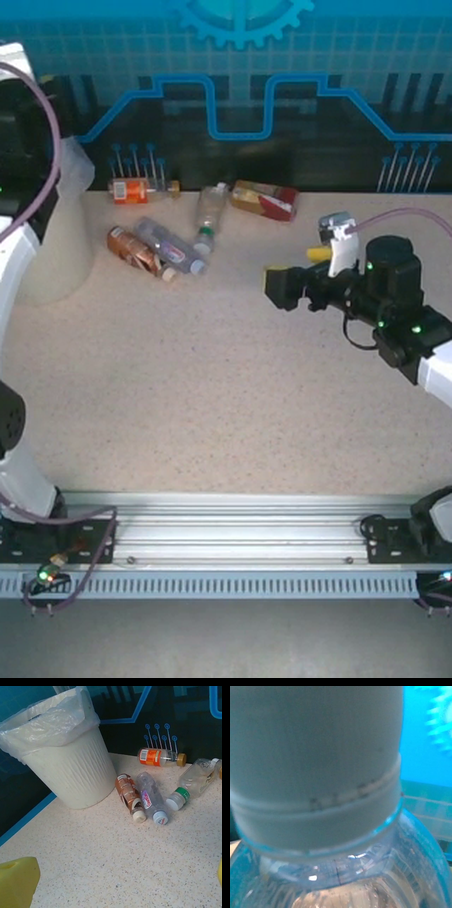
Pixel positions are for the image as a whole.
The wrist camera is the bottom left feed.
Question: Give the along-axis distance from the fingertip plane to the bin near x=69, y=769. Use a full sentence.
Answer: The axial distance from the jaws to the bin near x=69, y=769 is 40.6 cm.

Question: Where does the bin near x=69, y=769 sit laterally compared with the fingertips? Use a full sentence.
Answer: Relative to the jaws, the side-to-side position of the bin near x=69, y=769 is 15.5 cm to the left.

